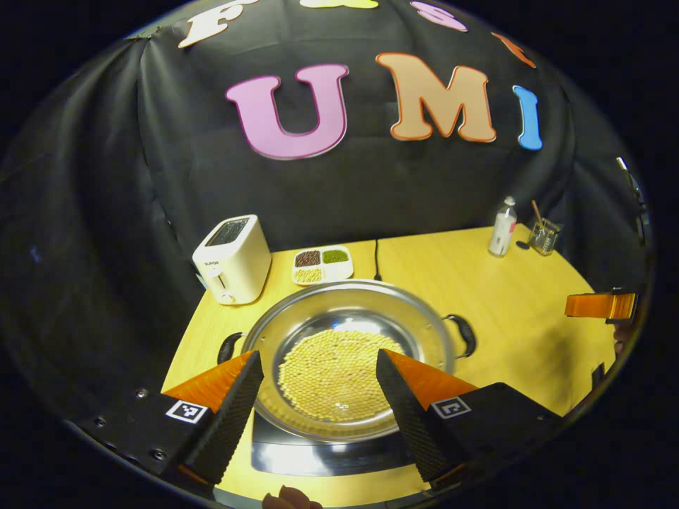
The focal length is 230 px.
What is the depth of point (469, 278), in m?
0.450
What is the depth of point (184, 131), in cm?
46.0
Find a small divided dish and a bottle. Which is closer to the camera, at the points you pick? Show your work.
Small divided dish: at (323, 264), depth ≈ 56.8 cm
Bottle: at (505, 220), depth ≈ 41.7 cm
Compare the depths: 41.7 < 56.8
Closer to the camera: bottle
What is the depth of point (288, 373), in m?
0.289
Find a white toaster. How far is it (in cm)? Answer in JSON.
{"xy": [232, 255], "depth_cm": 42.4}
